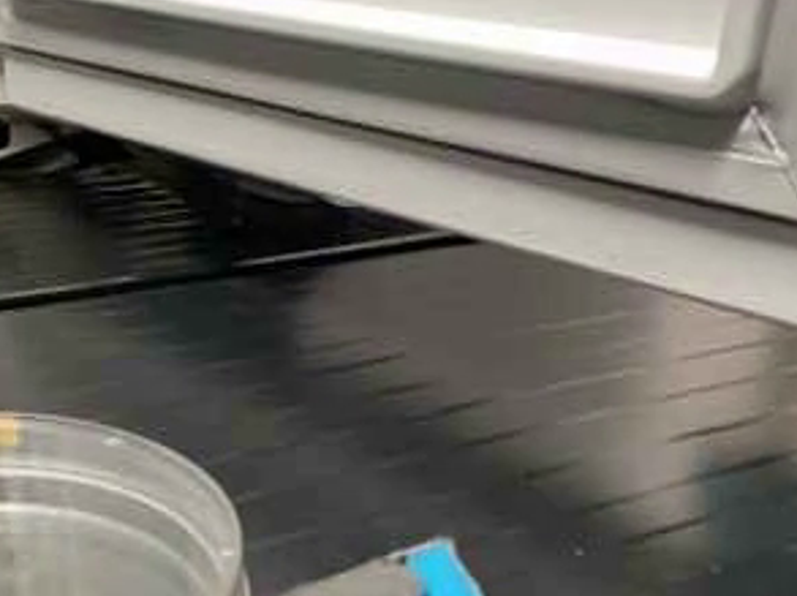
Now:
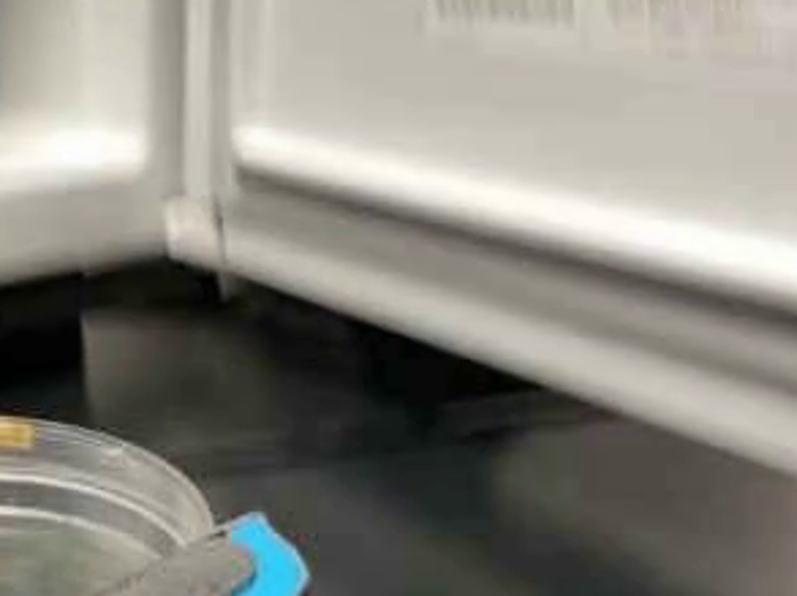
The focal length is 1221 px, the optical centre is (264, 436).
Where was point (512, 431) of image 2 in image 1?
[315, 267]
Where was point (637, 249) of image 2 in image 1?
[395, 39]
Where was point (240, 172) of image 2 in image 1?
out of view
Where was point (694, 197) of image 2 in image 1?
out of view
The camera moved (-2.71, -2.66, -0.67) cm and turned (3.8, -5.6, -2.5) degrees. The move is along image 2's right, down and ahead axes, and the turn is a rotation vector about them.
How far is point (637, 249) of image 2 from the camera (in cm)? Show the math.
Same point in image 1: (395, 39)
Lens distortion: small
Without the rotation = (395, 39) rotated by (-3.8, 5.6, 2.5) degrees = (529, 130)
Disparity in y = 130 - 249 = -119 px
Pixels from centre = 130 - 436 = -306 px
Depth = (focal length * move down - pixels from centre * move ahead) / disparity = (1221 * (-2.66) - (-306) * (-0.67)) / (-119) = (-3247.86 - 205.02) / (-119) = -3452.88 / (-119) = 29.0 cm
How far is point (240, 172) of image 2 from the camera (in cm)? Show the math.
Same point in image 1: out of view, so can't triangulate
Estimated depth ~ 43.5 cm
